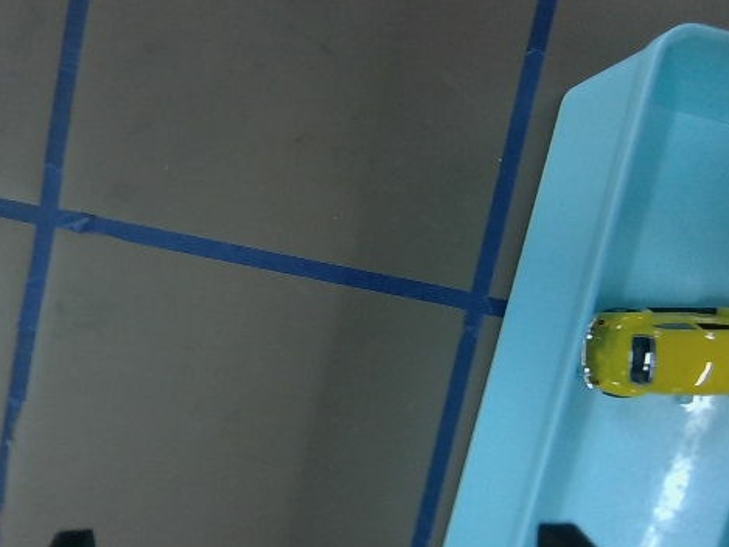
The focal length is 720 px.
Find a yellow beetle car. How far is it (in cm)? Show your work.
Location: (656, 350)
Endpoints: (666, 308), (666, 393)
Apparent size = 393 - 308 = 85 px
Real size ≈ 4.5 cm
Distance from the camera = focal length * real size / apparent size = 720 * 4.5 / 85 = 38.1 cm
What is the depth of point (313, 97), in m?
0.381
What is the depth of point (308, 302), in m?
0.396
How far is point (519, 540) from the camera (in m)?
0.312
